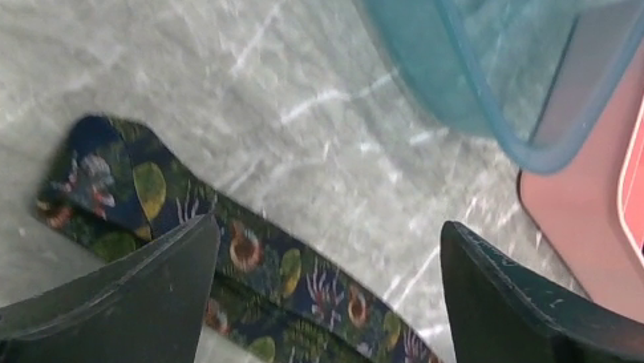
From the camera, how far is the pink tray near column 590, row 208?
376mm, roughly.
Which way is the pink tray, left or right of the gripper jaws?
My answer: right.
